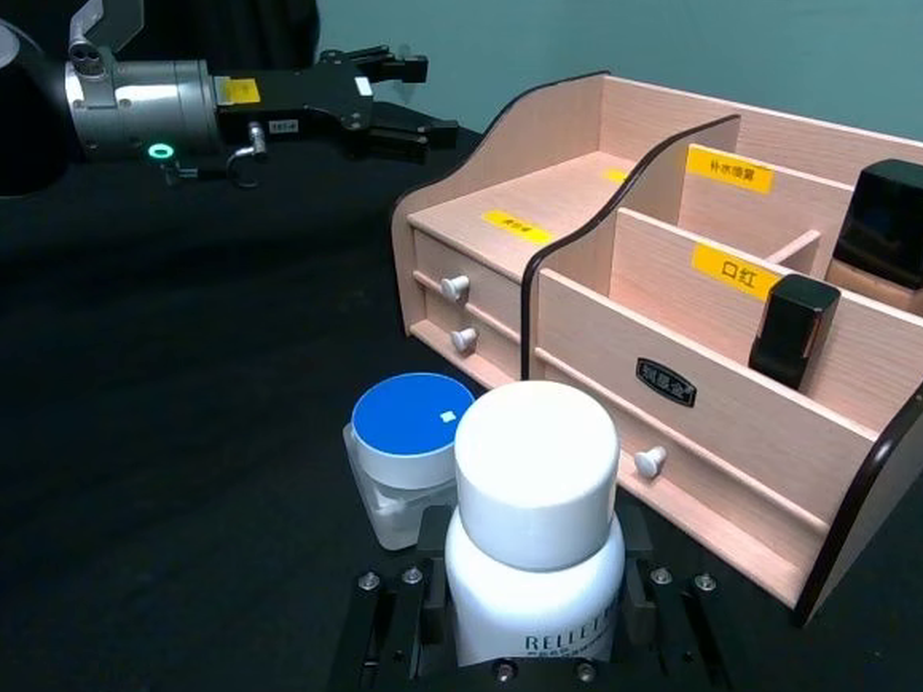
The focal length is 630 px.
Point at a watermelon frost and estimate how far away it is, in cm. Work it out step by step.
Pixel: (408, 423)
Edge pixels: (382, 545), (417, 373)
Size in the image = sqrt((417 - 382)^2 + (545 - 373)^2) = 176 px
Actual size: about 7.8 cm
Distance = focal length * actual size / size in the image = 630 * 7.8 / 176 = 27.9 cm
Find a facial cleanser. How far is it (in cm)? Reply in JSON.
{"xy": [536, 475], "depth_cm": 12.3}
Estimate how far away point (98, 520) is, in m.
0.295
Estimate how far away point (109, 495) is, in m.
0.308
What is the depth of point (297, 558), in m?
0.278
